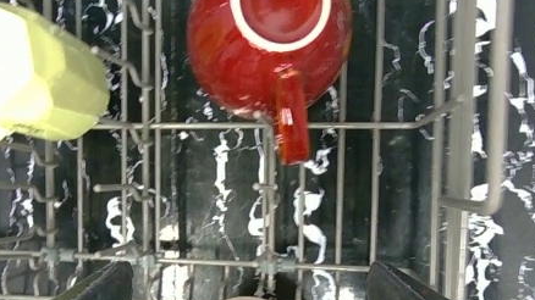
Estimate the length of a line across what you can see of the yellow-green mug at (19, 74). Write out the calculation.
Real span ≈ 8.4 cm
Edge pixels: (9, 5), (28, 134)
Apparent span = √((28 − 9)² + (134 − 5)²) = 130 px
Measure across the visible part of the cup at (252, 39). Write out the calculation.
Real span ≈ 10.4 cm
Edge pixels: (190, 16), (338, 72)
Apparent span = √((338 − 190)² + (72 − 16)²) = 158 px
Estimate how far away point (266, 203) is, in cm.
40.5
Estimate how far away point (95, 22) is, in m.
0.419
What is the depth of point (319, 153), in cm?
39.5
